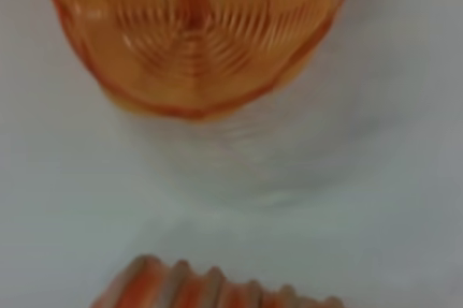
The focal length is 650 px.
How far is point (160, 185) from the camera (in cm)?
27.9
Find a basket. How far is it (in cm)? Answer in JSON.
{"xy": [188, 25], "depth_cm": 28.6}
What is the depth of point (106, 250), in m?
0.270
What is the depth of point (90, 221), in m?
0.273
